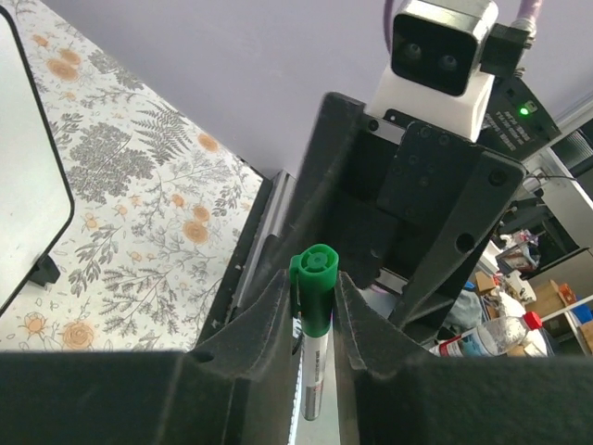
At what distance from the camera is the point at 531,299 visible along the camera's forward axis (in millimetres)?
3792

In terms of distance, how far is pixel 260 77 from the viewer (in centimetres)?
74.5

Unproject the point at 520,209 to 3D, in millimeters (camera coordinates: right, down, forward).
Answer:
(777, -47, 1332)

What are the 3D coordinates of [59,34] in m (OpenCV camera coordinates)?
(-0.365, -0.290, 0.637)

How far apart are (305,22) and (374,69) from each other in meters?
0.145

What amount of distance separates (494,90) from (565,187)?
86.6 cm

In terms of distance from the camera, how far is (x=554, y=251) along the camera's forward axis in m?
3.948

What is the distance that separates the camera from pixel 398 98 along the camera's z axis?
212mm

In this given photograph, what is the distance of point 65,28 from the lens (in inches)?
25.72

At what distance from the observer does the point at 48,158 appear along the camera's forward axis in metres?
0.383

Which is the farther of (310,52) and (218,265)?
(310,52)

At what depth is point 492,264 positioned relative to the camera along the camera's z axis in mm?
1387

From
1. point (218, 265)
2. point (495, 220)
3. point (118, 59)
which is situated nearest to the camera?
point (495, 220)

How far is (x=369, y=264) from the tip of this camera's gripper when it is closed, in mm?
78

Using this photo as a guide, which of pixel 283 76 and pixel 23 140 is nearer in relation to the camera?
pixel 23 140

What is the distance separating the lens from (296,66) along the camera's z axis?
0.726m

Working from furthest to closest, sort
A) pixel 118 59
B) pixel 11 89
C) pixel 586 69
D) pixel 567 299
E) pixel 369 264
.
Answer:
1. pixel 567 299
2. pixel 118 59
3. pixel 586 69
4. pixel 11 89
5. pixel 369 264

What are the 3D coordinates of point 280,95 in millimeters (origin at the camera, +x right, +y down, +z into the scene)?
(-30, -240, 763)

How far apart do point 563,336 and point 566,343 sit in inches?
2.88

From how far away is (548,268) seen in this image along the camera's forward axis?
4.001 meters

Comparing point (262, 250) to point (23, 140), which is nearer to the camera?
point (23, 140)

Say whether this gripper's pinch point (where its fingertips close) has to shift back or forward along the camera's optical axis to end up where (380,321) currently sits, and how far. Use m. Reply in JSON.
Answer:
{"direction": "back", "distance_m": 0.055}

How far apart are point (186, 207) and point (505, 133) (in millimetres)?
464

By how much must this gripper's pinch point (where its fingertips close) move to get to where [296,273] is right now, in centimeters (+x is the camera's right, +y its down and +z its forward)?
(-0.7, -0.5, -2.7)

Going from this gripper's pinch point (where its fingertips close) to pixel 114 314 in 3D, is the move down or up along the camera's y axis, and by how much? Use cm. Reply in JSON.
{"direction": "down", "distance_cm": 7.8}

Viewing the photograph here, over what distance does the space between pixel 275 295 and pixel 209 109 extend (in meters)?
0.741

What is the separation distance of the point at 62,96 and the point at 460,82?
0.561 m
